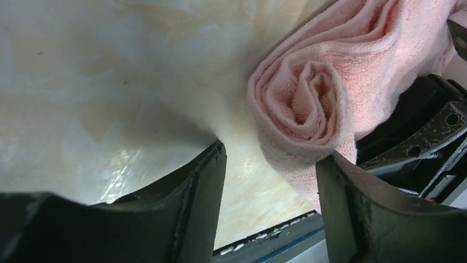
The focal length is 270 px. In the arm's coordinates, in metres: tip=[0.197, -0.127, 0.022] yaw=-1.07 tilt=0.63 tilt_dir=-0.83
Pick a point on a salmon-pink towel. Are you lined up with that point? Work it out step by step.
Salmon-pink towel: pixel (328, 82)
Spot straight below the gripper: (269, 147)
Gap right in the image ≈ 0.025 m
Gap up in the image ≈ 0.040 m
Image right, in the arm's axes = (cos(yaw), sin(yaw)) = (cos(-1.07), sin(-1.07)) = (0.480, -0.877)
Image up, in the arm's axes = (-sin(yaw), cos(yaw)) = (0.877, 0.480)
Move = gap right · image right + gap up · image up = 0.025 · (0.480, -0.877) + 0.040 · (0.877, 0.480) = (0.047, -0.003) m
Goal = tip + move = (0.197, -0.127) + (0.047, -0.003) = (0.244, -0.130) m
Length of the move = √(0.047² + (-0.003)²) = 0.047 m
Lined up (within 0.02 m)? 0.047 ≥ 0.02, so no
